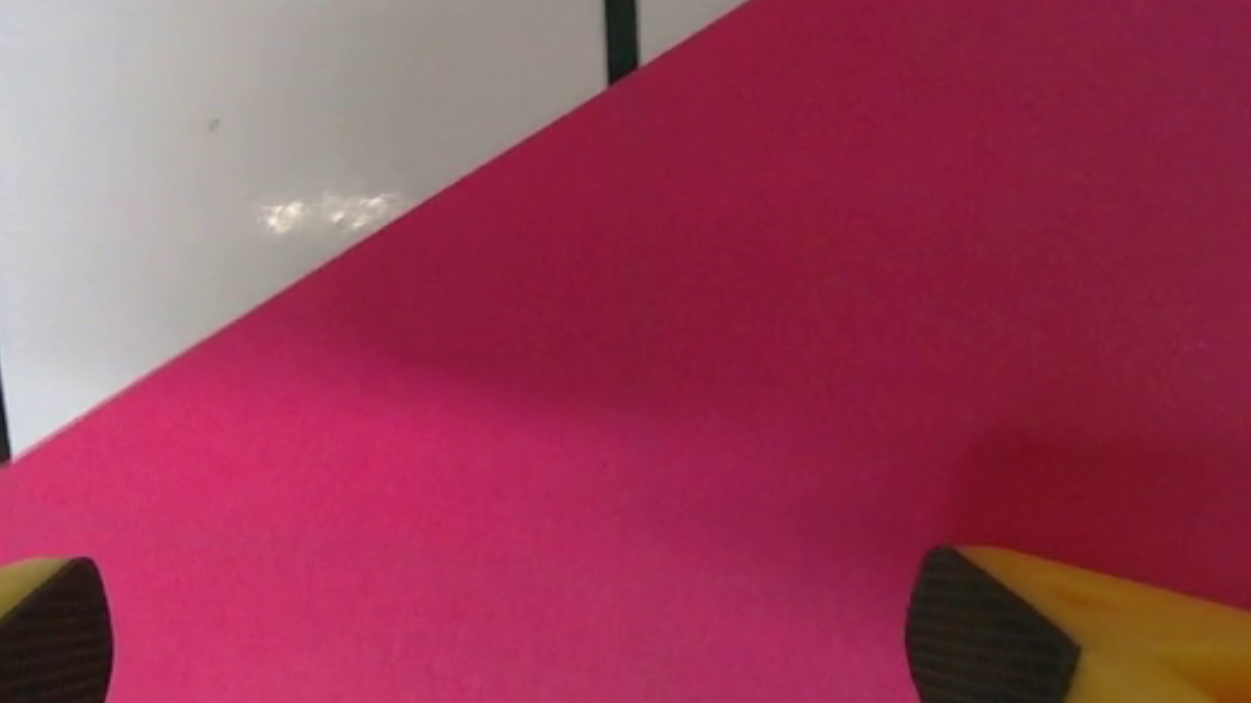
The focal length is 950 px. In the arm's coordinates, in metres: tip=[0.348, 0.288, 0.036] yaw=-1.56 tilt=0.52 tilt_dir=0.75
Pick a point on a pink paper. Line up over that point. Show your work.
Pink paper: pixel (543, 517)
Going straight down, the gripper lands at: (576, 517)
Offset right in the picture ≈ -0.004 m
Offset up in the picture ≈ 0.000 m
Picture right, in the arm's axes = (cos(yaw), sin(yaw)) = (cos(-1.56), sin(-1.56)) = (0.011, -1.000)
Picture up, in the arm's axes = (-sin(yaw), cos(yaw)) = (1.000, 0.011)
Move = offset right × picture right + offset up × picture up = -0.004 × (0.011, -1.000) + 0.000 × (1.000, 0.011) = (0.000, 0.004) m
Goal = tip + move = (0.348, 0.288) + (0.000, 0.004) = (0.348, 0.292) m
Distance to move = √(0.000² + 0.004²) = 0.004 m
Lined up already (within 0.02 m)? 0.004 < 0.02, so yes
